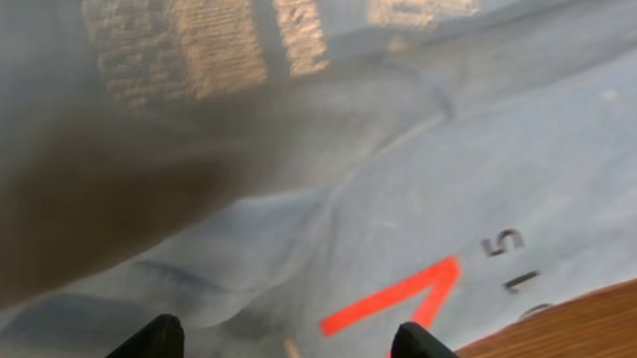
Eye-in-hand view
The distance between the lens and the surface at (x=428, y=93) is 0.154 metres.
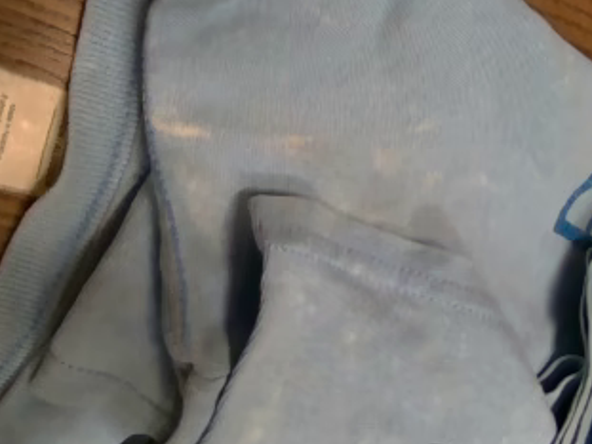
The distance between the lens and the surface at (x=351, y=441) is 0.174 metres.
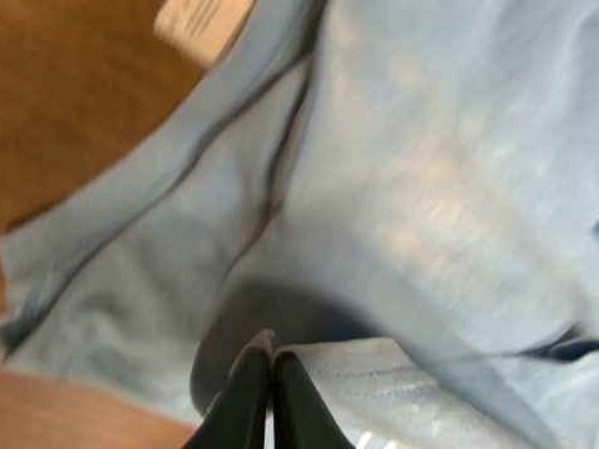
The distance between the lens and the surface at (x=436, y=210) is 0.157 metres.
